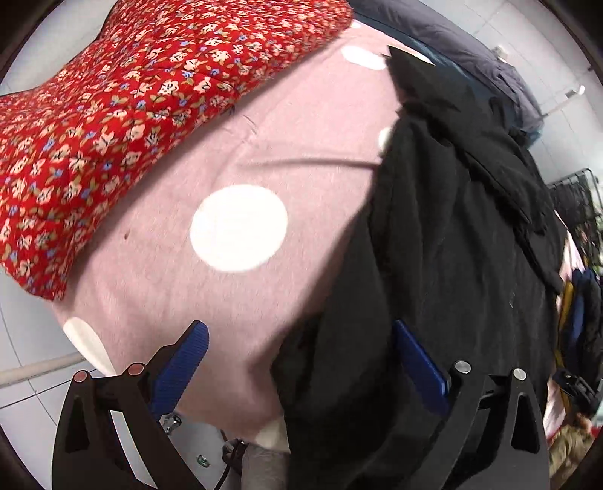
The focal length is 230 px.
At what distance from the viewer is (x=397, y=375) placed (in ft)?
0.328

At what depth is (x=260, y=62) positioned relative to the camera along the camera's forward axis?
15.9cm

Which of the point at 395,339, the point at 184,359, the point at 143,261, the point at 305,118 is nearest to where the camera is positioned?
the point at 184,359

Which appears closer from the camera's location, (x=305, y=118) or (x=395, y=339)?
(x=395, y=339)

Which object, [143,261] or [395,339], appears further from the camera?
[143,261]

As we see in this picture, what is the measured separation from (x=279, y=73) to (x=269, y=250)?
20.6 cm

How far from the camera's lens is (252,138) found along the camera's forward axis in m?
0.182

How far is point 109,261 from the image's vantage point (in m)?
0.139

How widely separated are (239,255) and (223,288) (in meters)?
0.027

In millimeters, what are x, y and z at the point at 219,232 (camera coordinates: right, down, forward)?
(-62, -15, 163)

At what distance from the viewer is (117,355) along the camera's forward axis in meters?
0.128

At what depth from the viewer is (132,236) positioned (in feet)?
0.486

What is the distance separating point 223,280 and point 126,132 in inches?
4.98

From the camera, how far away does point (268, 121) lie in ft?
0.618

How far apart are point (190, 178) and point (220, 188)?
2.8 cm

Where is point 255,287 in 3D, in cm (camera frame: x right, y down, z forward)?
(-3.3, 2.4, 15.8)

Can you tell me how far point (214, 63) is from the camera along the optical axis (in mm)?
125

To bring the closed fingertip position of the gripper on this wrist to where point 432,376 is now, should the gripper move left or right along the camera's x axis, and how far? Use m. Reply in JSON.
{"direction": "right", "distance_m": 0.048}

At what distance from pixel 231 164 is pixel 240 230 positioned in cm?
5.8

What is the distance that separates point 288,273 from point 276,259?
0.014 metres

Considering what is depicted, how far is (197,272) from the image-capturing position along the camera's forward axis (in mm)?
155

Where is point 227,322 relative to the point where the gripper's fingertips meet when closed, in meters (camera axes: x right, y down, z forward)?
(-0.051, 0.013, 0.018)

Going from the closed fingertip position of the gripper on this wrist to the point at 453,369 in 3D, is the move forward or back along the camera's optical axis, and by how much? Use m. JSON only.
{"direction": "back", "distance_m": 0.068}

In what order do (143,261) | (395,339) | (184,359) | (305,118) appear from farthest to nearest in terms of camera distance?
(305,118) → (143,261) → (395,339) → (184,359)

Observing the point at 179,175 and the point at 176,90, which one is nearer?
the point at 176,90

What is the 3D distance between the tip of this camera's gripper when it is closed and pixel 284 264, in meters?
0.044

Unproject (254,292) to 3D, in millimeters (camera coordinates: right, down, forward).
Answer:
(-33, 28, 157)
